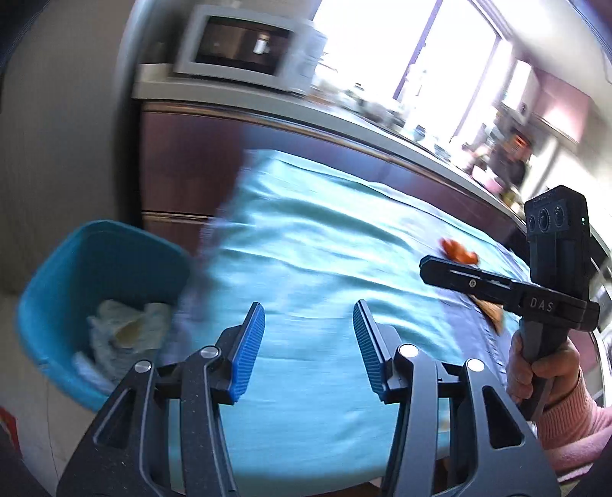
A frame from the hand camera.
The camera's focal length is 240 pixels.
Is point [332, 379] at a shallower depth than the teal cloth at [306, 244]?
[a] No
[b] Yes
[b]
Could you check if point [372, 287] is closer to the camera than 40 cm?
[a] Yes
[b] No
[a]
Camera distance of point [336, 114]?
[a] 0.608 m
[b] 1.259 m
[a]
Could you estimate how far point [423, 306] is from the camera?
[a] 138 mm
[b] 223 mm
[b]
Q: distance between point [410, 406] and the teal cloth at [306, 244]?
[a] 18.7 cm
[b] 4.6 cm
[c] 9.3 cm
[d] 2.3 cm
[a]
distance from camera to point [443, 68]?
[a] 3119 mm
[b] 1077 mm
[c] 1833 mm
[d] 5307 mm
[b]
